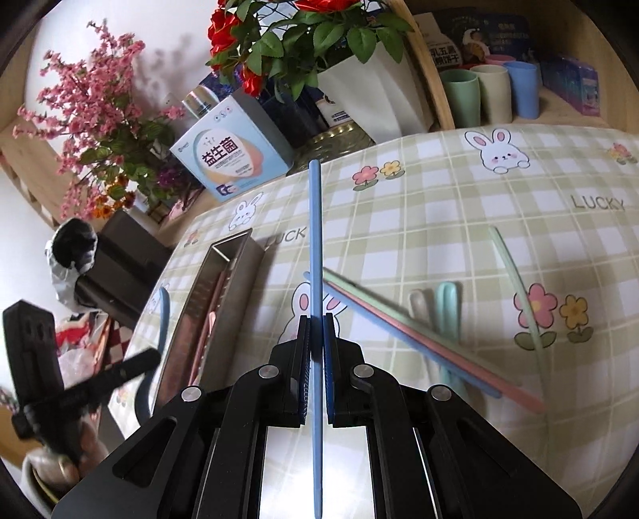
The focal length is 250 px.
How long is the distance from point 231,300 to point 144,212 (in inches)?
44.75

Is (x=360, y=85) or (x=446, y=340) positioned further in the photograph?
(x=360, y=85)

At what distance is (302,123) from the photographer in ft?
1.854

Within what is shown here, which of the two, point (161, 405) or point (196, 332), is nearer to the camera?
point (161, 405)

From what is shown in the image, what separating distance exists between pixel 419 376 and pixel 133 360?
0.224 m

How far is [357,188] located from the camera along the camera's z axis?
13.07 inches

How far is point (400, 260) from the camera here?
227 millimetres

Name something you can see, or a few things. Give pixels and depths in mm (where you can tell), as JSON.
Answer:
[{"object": "blue chopstick", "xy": [316, 248], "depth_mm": 126}, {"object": "steel tray", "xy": [236, 256]}, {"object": "green chopstick", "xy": [515, 280], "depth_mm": 152}]

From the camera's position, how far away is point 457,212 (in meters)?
0.222

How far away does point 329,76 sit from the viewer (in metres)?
0.275

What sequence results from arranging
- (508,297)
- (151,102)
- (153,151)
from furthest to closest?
(153,151), (151,102), (508,297)

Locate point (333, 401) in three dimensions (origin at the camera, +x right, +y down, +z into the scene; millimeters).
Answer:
(6, 43, 70)

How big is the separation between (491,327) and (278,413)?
0.542 feet

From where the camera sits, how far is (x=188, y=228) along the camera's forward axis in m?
0.639

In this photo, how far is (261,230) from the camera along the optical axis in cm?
39.8

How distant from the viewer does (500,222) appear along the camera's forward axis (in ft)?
0.613

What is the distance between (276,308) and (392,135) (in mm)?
325

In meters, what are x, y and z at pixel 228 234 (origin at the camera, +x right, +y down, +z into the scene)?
(-0.169, -0.059, 0.458)
